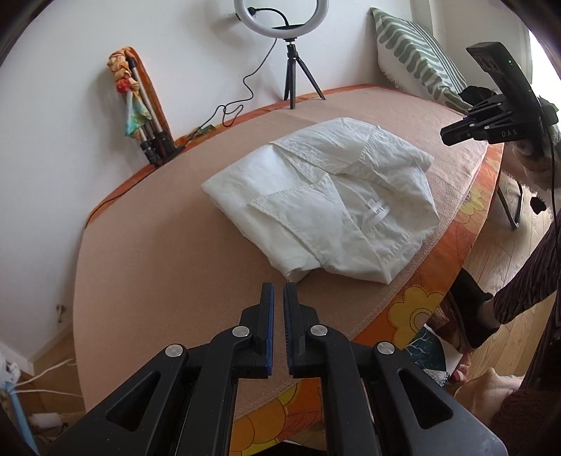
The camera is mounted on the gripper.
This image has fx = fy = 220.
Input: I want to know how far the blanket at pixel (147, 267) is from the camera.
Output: 25.1 cm.
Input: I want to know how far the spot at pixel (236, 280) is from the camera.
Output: 21.1 cm.
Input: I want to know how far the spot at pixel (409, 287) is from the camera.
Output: 16.7 cm.
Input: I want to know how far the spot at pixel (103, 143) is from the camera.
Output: 38.5 cm.
